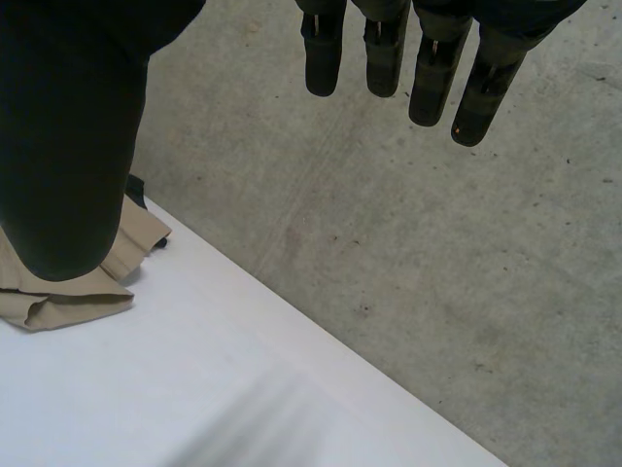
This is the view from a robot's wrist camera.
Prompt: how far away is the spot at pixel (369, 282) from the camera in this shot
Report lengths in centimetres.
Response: 67.3 cm

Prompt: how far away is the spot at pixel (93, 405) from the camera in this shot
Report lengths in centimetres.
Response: 31.6 cm

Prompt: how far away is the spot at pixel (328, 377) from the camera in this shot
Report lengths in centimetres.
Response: 55.1 cm

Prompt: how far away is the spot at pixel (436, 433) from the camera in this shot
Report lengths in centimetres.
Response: 57.6 cm

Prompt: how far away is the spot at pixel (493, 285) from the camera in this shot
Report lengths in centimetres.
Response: 60.5 cm

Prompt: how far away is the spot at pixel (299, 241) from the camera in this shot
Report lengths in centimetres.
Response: 71.6 cm

